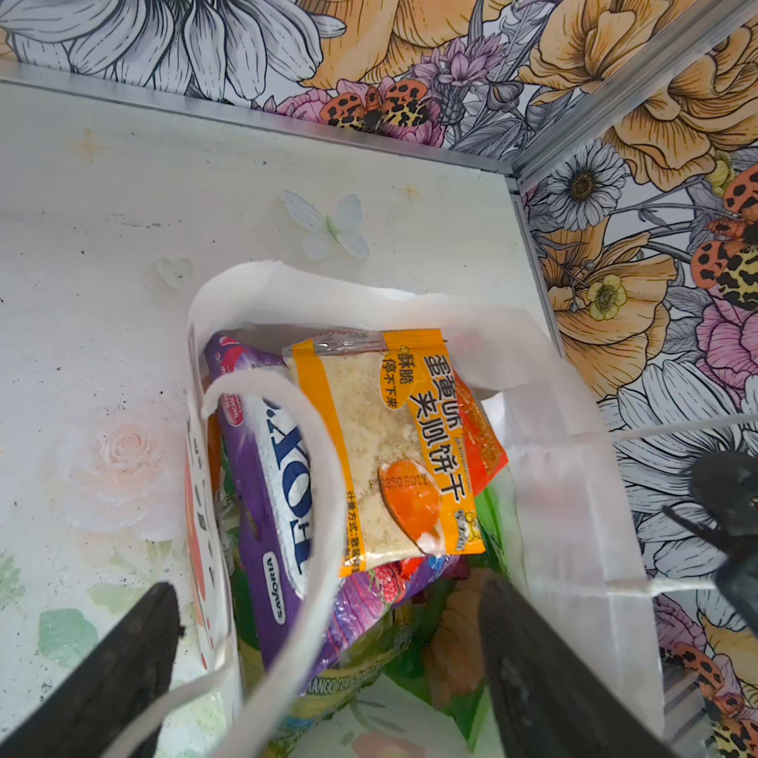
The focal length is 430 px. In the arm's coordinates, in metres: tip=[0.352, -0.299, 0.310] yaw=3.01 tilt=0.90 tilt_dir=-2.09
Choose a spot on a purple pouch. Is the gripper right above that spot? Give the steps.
Purple pouch: at (266, 451)
Spot straight below the gripper: (173, 554)
Offset right in the image ~ 0.006 m
Offset up in the image ~ 0.044 m
Image right, in the arm's axes = (cos(yaw), sin(yaw)) = (cos(3.01), sin(3.01)) = (-0.991, 0.131)
Image up, in the arm's axes = (-sin(yaw), cos(yaw)) = (-0.131, -0.991)
Move = offset right * image right + offset up * image up = 0.006 * (-0.991, 0.131) + 0.044 * (-0.131, -0.991) = (-0.012, -0.043) m
Goal = tip + move = (0.352, -0.299) + (-0.012, -0.043) = (0.340, -0.342) m
Distance to move = sqrt((-0.012)**2 + (-0.043)**2) = 0.045 m
Lined up (within 0.02 m)? 0.045 >= 0.02, so no
